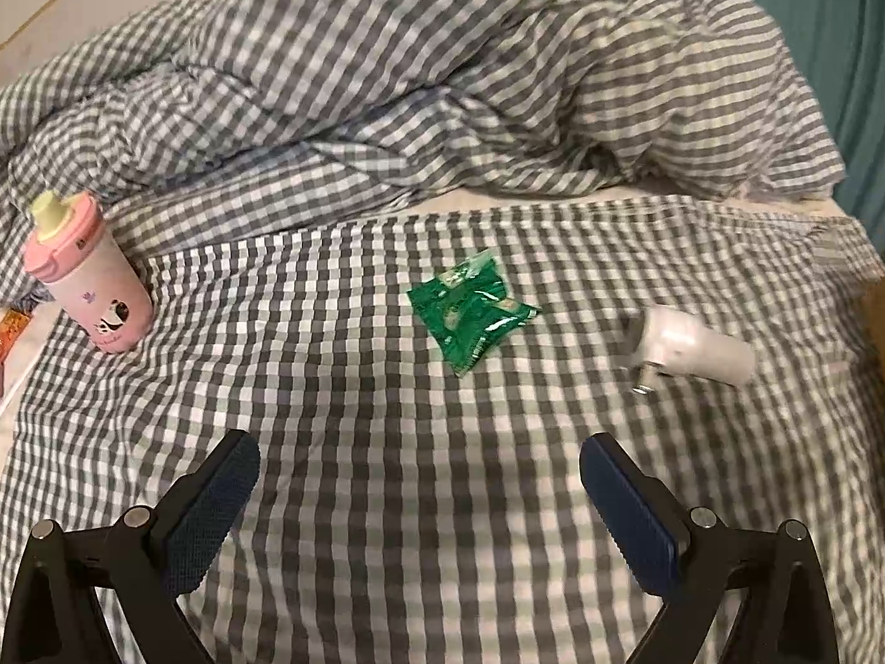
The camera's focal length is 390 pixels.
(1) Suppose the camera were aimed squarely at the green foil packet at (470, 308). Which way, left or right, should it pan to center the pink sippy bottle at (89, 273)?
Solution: Left.
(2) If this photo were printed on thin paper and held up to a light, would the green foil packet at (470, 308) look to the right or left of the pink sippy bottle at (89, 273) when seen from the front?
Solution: Right.
